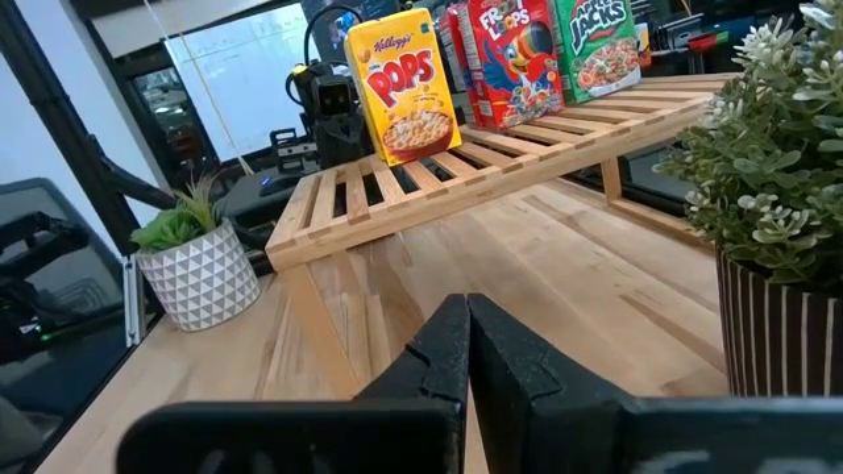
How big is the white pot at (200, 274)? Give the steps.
Actual size ≈ 12.1 cm
Opposite edges: (184, 244), (221, 321)
Size in the image = sqrt((221 - 184)^2 + (321 - 244)^2) = 85 px
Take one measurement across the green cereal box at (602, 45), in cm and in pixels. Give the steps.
Actual size ≈ 7.6 cm
Opposite edges: (559, 52), (634, 40)
Size in the image = sqrt((634 - 559)^2 + (52 - 40)^2) = 76 px
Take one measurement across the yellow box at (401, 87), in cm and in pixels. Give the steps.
Actual size ≈ 7.6 cm
Opposite edges: (361, 99), (444, 75)
Size in the image = sqrt((444 - 361)^2 + (99 - 75)^2) = 86 px
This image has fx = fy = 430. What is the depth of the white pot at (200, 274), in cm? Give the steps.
Distance from the camera = focal length * actual size / size in the image = 430 * 12.1 / 85 = 61.2 cm
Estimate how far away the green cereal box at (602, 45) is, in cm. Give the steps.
Distance from the camera = focal length * actual size / size in the image = 430 * 7.6 / 76 = 43.0 cm
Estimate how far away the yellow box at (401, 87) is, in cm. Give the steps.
Distance from the camera = focal length * actual size / size in the image = 430 * 7.6 / 86 = 38.0 cm
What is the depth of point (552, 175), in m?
0.297
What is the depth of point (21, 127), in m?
1.926
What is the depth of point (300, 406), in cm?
3.5
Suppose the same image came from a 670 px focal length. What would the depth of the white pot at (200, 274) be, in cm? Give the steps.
Distance from the camera = focal length * actual size / size in the image = 670 * 12.1 / 85 = 95.4 cm
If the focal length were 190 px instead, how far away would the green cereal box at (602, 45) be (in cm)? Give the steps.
Distance from the camera = focal length * actual size / size in the image = 190 * 7.6 / 76 = 19.0 cm
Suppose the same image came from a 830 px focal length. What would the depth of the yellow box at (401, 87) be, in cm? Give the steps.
Distance from the camera = focal length * actual size / size in the image = 830 * 7.6 / 86 = 73.3 cm
